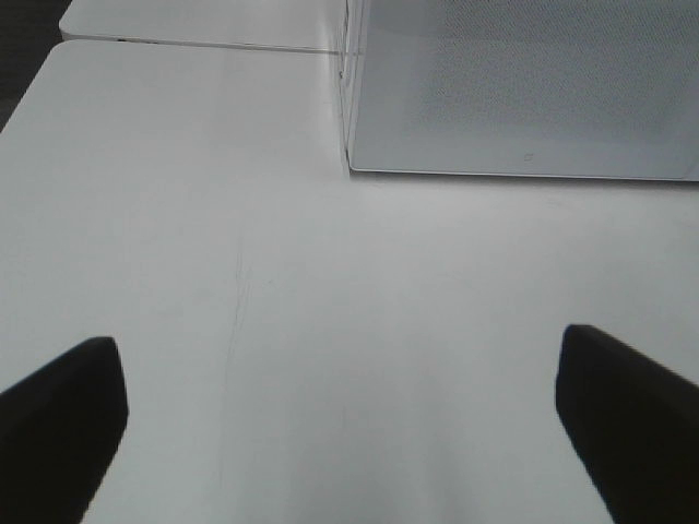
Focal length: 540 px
**Taking depth into account, what's the distance between the point at (228, 63) and the point at (140, 30)? A rough figure will do.**
141 mm

**Taking depth into account, what's the distance between the point at (75, 28) and the point at (429, 439)? A rough figure will do.**
661 mm

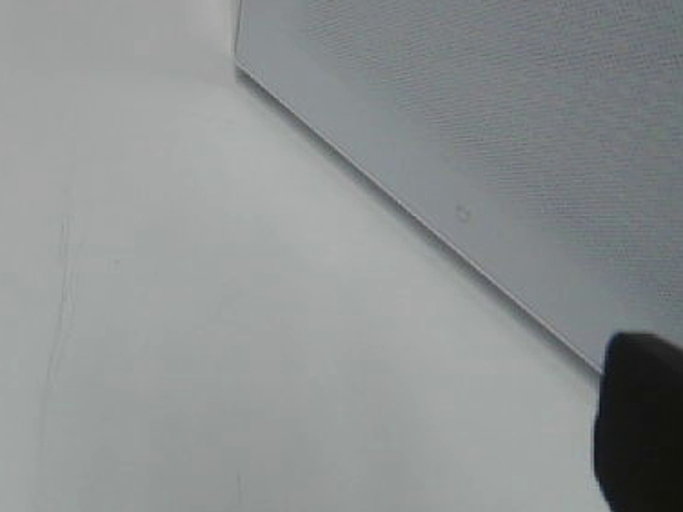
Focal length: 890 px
**Taking depth into account, what's the distance between the point at (444, 88) and the point at (233, 491)? A rough figure will do.**
201 mm

**Taking depth into account, what's the distance between the point at (59, 278) and the point at (402, 434)? A rough figure will do.**
176 mm

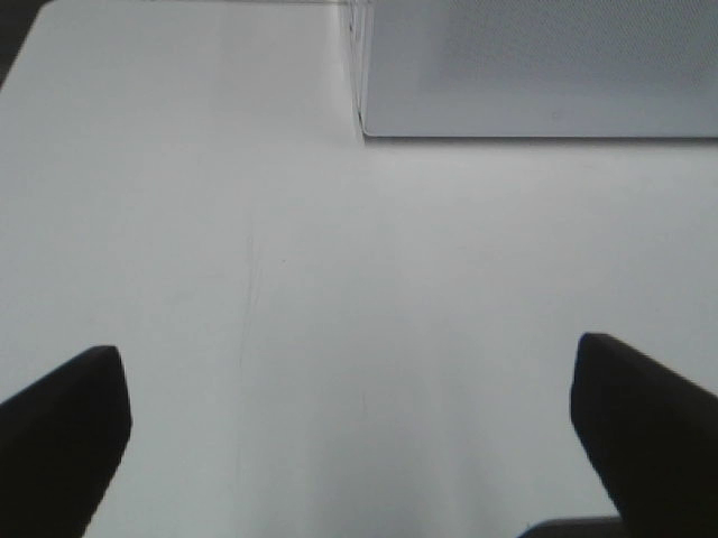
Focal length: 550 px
**Taking depth into account, what's the distance between the point at (524, 298) and the point at (513, 294)? A rough figure will do.**
9 mm

**Taking depth into account, what's the distance between the point at (600, 299) and the point at (157, 434)? A rough figure will do.**
322 mm

